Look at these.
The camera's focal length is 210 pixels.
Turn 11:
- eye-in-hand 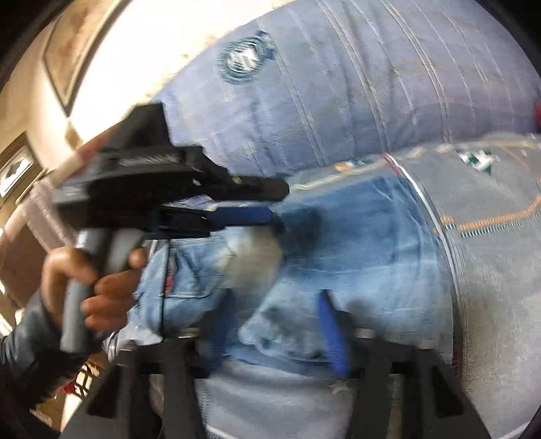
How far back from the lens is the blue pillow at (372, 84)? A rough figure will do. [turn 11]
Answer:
around 27 centimeters
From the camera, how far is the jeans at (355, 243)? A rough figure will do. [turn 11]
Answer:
around 19 centimeters
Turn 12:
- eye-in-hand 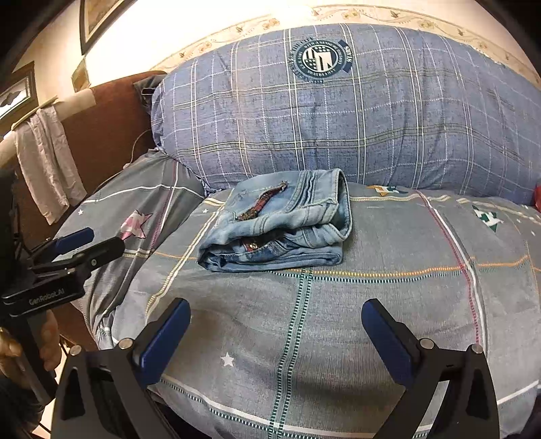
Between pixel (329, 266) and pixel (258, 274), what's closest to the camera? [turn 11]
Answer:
pixel (329, 266)
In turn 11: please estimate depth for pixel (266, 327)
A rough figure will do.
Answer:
around 18 centimeters
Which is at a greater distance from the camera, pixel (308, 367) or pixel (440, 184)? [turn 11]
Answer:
pixel (440, 184)
